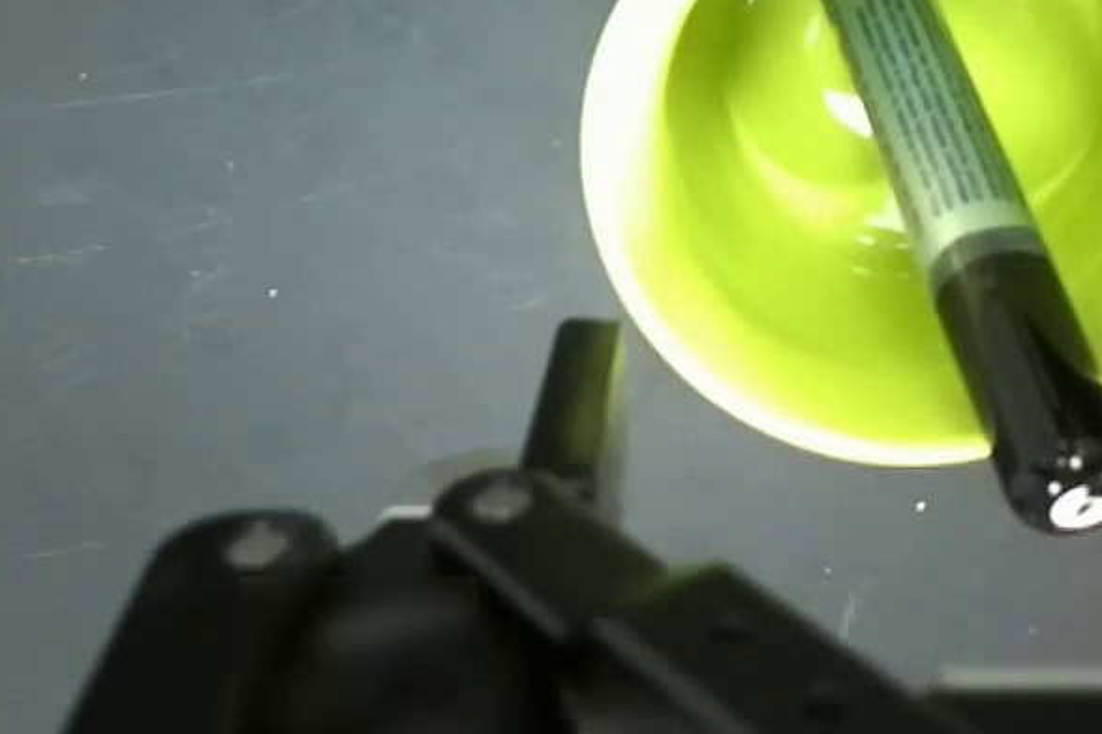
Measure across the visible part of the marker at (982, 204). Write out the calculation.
Real size ≈ 1.6 cm
Edge pixels: (910, 234), (1022, 189)
Size in the image = √((1022 - 910)² + (234 - 189)²) = 121 px
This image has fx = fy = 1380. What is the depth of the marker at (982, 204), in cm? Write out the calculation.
Depth = focal length × real size / size in the image = 1380 × 1.6 / 121 = 18.2 cm
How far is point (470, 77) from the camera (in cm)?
29.1
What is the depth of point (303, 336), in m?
0.32
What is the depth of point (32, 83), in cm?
30.8
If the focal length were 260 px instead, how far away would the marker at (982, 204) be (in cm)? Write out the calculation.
Depth = focal length × real size / size in the image = 260 × 1.6 / 121 = 3.4 cm
